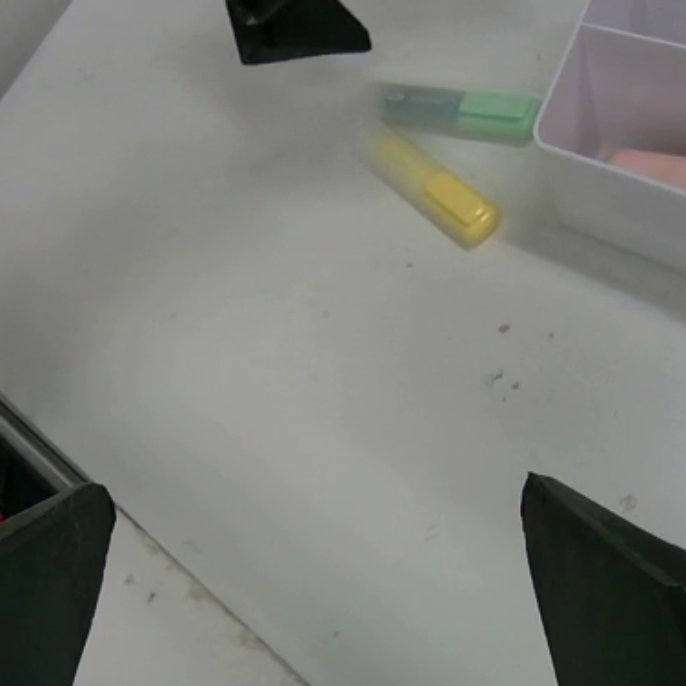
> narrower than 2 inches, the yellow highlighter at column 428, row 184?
yes
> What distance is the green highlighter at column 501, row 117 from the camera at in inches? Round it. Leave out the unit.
16
